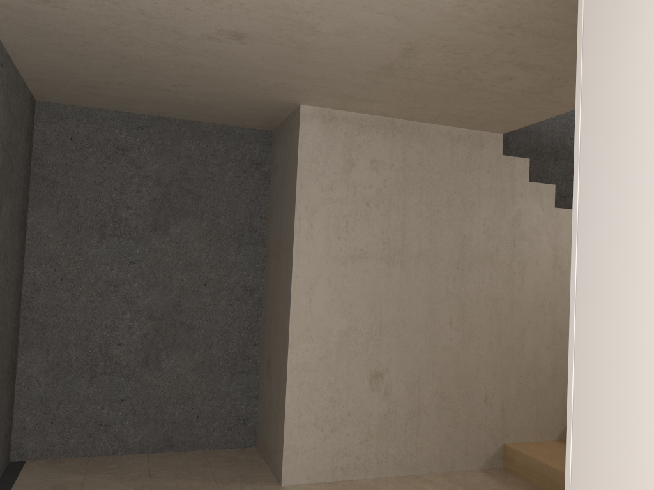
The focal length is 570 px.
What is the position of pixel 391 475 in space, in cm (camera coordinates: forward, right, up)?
(391, 44, -159)

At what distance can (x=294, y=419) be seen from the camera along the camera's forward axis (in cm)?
370

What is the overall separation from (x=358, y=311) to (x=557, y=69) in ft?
6.29

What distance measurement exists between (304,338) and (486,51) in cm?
206

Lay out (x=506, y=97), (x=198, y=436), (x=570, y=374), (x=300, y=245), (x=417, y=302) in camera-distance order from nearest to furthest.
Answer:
(x=570, y=374)
(x=506, y=97)
(x=300, y=245)
(x=417, y=302)
(x=198, y=436)

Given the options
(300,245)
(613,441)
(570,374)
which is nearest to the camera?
(613,441)

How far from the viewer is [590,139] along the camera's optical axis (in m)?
1.47

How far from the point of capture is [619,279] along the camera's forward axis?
1351mm

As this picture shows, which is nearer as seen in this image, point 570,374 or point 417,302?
point 570,374

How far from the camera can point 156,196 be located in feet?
13.8

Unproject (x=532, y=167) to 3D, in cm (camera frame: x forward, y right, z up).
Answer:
(534, 194, 73)

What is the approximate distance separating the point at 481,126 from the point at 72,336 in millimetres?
3288

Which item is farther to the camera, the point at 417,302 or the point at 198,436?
the point at 198,436

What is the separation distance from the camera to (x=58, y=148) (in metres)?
4.01

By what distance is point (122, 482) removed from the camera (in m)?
3.59

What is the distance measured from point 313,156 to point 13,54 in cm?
182

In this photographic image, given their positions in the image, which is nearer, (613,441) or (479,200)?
(613,441)

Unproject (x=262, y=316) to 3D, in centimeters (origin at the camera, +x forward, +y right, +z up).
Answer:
(445, -50, -56)

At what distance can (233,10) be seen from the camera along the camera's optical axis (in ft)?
7.98

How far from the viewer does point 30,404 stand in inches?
154

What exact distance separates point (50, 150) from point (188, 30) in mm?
1886

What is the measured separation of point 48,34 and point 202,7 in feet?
3.02

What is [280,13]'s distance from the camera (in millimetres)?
2437
